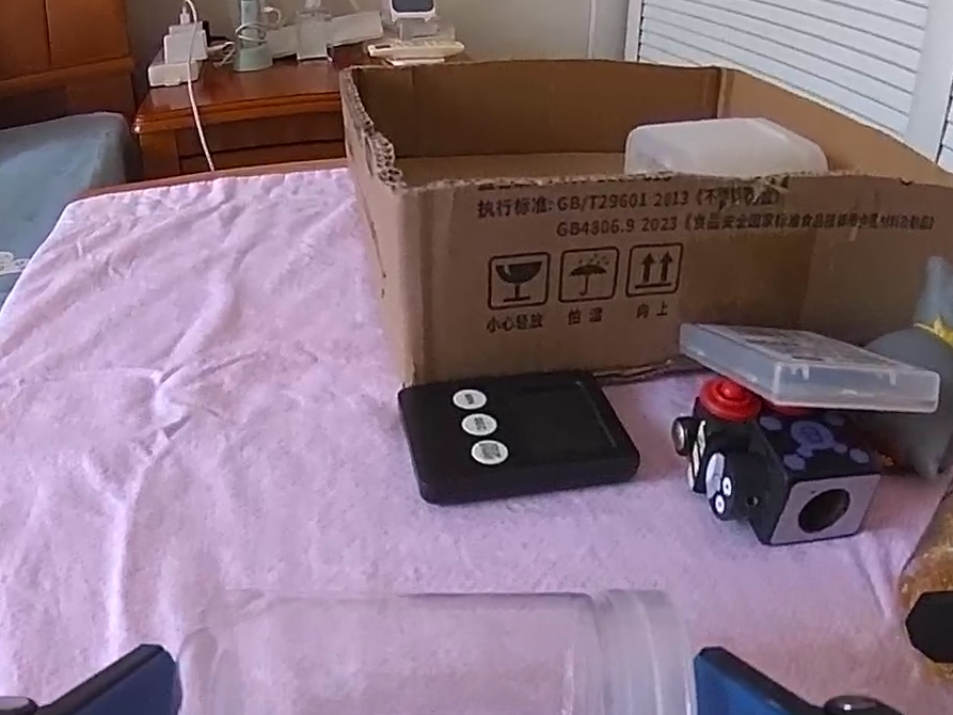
Q: Scanning sideways across the image, starting from which edge, left or right, would the dark cube toy turn up later?
A: left
Q: If you cropped inward from the left edge of this photo, which would be cut off first, the black timer or the dark cube toy?
A: the black timer
